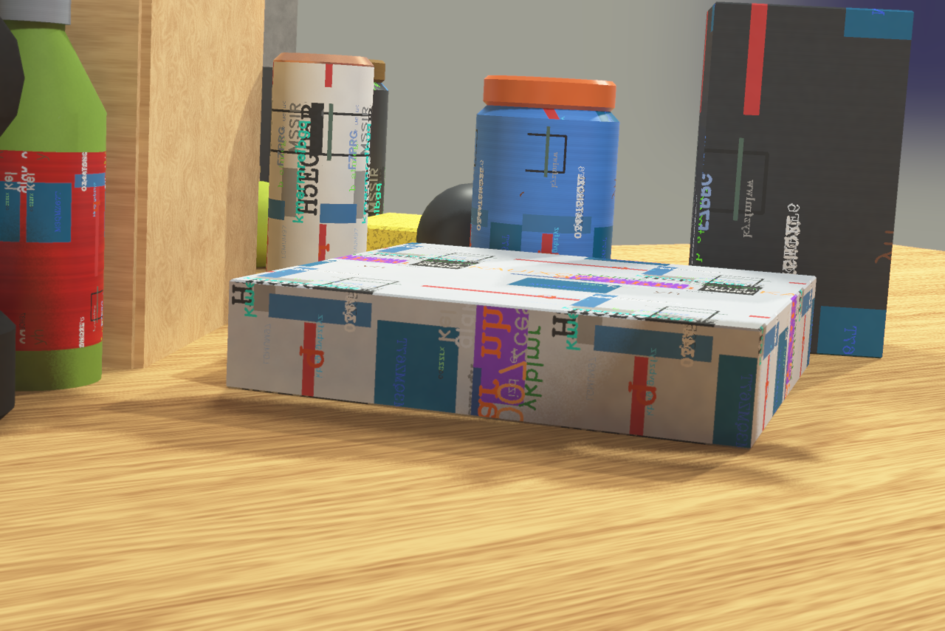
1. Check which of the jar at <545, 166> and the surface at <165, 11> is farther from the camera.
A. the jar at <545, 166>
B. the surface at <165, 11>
A. the jar at <545, 166>
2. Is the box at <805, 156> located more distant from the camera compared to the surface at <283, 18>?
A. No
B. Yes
A. No
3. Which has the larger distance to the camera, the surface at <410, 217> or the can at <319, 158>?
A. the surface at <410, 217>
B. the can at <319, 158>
A. the surface at <410, 217>
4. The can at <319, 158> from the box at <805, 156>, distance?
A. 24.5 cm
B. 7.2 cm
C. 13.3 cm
A. 24.5 cm
